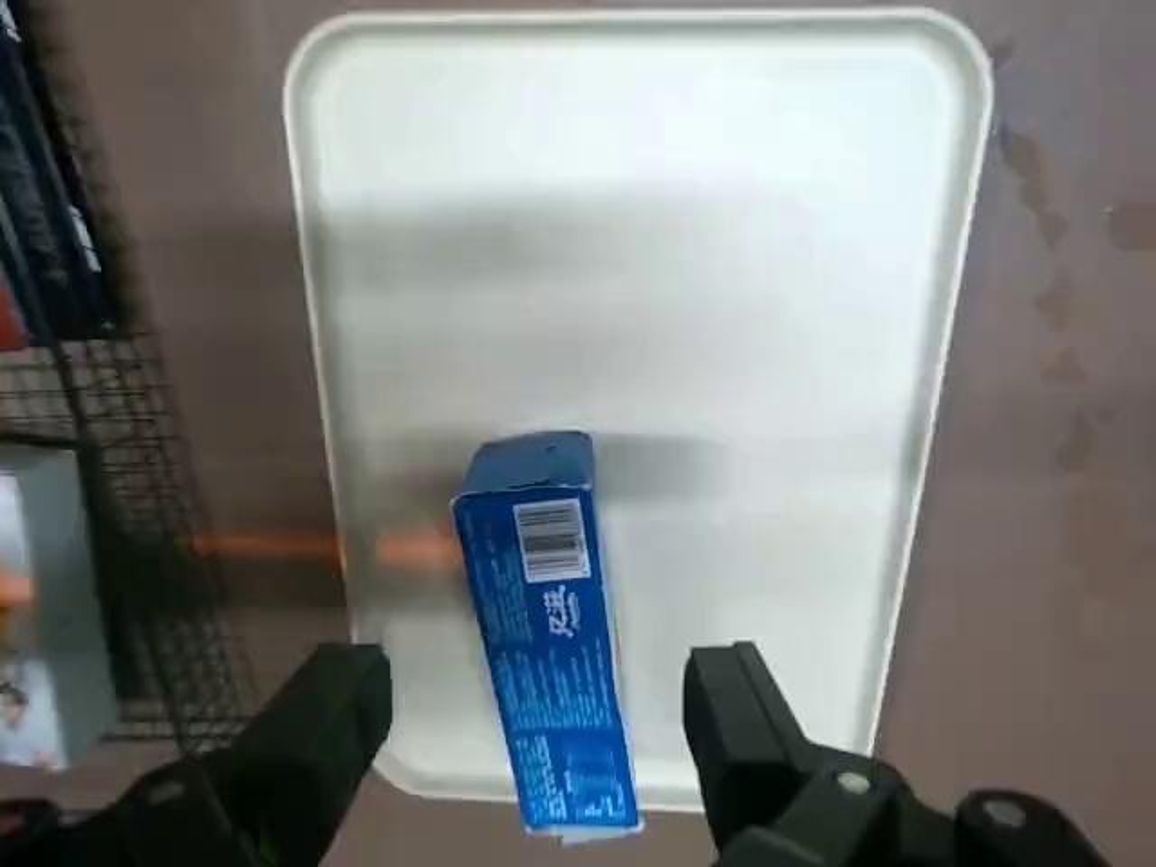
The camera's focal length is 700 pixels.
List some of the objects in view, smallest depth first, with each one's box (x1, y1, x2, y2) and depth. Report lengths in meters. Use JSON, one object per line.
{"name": "blue box", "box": [453, 432, 639, 836], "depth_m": 0.268}
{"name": "dark blue package", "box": [0, 0, 125, 350], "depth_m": 0.270}
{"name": "white tray", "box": [285, 9, 992, 809], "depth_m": 0.287}
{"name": "black wire basket", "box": [0, 4, 246, 753], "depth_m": 0.322}
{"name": "white box", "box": [0, 446, 117, 769], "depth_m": 0.328}

